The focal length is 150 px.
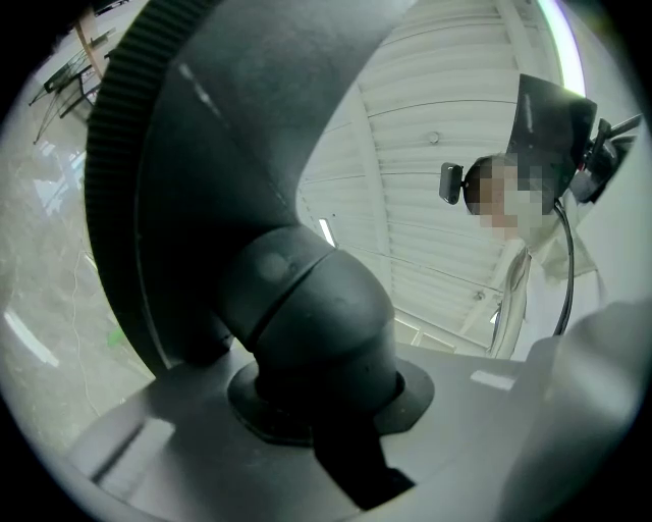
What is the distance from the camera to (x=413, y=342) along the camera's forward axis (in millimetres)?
2739

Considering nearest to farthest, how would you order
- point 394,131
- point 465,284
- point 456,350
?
point 394,131 < point 465,284 < point 456,350

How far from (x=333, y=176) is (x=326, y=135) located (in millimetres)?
687

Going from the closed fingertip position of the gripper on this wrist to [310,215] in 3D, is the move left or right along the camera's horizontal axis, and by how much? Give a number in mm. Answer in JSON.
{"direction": "left", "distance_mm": 372}

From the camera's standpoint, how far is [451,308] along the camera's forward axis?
7.205 feet

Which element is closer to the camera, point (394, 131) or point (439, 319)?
point (394, 131)

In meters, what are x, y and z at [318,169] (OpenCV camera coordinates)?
(-0.119, -1.615, 2.571)

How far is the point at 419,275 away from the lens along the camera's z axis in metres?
2.40

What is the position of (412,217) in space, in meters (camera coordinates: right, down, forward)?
(1.186, -0.559, 1.902)

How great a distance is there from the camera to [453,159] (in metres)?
1.11

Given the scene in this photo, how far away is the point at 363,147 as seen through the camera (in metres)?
1.66

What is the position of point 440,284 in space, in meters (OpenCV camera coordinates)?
(1.887, 0.431, 2.156)

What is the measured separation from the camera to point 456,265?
1761 mm

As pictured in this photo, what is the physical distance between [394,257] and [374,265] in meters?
0.60

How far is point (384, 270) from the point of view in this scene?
2805 millimetres

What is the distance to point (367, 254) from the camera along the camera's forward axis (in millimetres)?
3063

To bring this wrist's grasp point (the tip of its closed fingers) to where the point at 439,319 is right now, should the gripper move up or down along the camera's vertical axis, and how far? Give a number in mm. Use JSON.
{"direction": "down", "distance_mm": 1180}

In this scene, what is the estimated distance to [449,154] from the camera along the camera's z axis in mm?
1110

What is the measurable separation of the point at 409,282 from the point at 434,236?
46.49 inches

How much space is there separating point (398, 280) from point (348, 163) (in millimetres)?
2307

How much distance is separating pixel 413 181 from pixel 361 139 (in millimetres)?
828

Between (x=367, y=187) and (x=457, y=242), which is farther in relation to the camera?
(x=367, y=187)

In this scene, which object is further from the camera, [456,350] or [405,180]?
[456,350]

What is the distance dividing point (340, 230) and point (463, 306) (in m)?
2.71

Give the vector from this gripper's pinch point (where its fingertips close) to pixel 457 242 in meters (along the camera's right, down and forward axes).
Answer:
(1.670, -0.262, 1.478)

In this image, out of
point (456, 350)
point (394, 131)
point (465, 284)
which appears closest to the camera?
point (394, 131)

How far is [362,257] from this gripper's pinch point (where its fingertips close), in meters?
3.23
